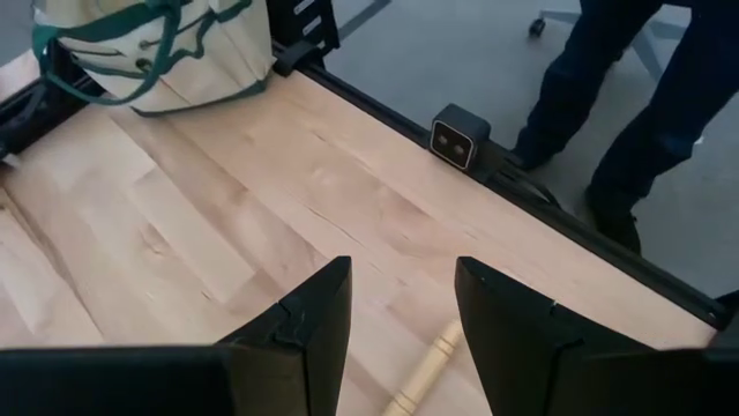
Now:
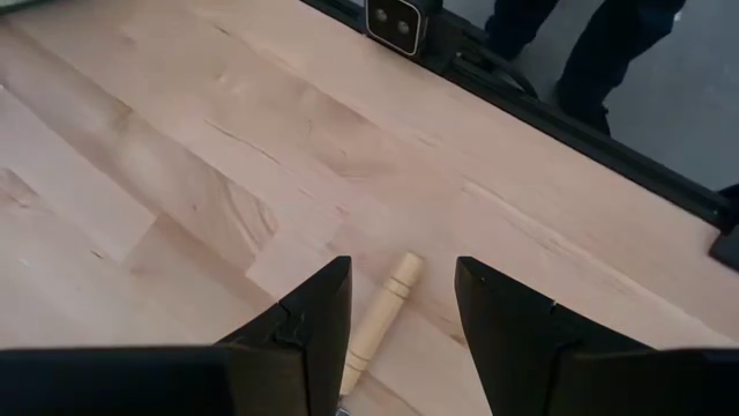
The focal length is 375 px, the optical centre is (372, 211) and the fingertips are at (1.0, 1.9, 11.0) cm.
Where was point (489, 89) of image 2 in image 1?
[521, 198]
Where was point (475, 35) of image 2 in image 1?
[512, 160]
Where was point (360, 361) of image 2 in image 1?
[411, 404]
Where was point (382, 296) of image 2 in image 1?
[431, 352]
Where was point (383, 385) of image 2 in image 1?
out of view
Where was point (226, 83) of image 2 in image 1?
[319, 176]
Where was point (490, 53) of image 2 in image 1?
[522, 172]
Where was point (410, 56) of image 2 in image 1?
[462, 169]
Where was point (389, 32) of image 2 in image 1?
[448, 152]
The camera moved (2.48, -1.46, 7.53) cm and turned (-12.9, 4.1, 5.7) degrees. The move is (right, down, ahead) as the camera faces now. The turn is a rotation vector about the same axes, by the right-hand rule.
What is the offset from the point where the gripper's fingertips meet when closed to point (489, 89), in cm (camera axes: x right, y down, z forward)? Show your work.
Same point in image 1: (521, 198)
Lens distortion: small, but the point shifts too little to triangulate reliably
Depth ≈ 26.9 cm
Right of the camera = (x − centre x) × depth / focal length = (489 − 372) × 26.9 / 375 = 8.4 cm
Down from the camera = (y − centre y) × depth / focal length = (89 − 211) × 26.9 / 375 = -8.8 cm
Offset = (right, down, depth) − fingertips = (8.4, -8.8, 26.9) − (1.0, 1.9, 11.0) = (7.4, -10.7, 15.9) cm
Would closing now pinch that exact spot? no
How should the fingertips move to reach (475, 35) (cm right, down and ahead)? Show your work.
Same point in image 1: (512, 160)
Lens distortion: small
Without the rotation = (512, 160) rotated by (12.9, -4.1, -5.7) degrees = (480, 59)
Disparity in y = 59 − 35 = 24 px
Pixels from centre = 59 − 211 = -152 px
Depth = (focal length × move down − pixels from centre × move ahead) / disparity = (375 × (-1.46) − (-152) × 7.53) / 24 = (-547.5 − (-1144.56)) / 24 = 597.06 / 24 = 24.9 cm
Right of the camera = (x − centre x) × depth / focal length = (475 − 372) × 24.9 / 375 = 6.8 cm
Down from the camera = (y − centre y) × depth / focal length = (35 − 211) × 24.9 / 375 = -11.7 cm
Offset = (right, down, depth) − fingertips = (6.8, -11.7, 24.9) − (1.0, 1.9, 11.0) = (5.8, -13.6, 13.9) cm
Would closing now pinch that exact spot? no
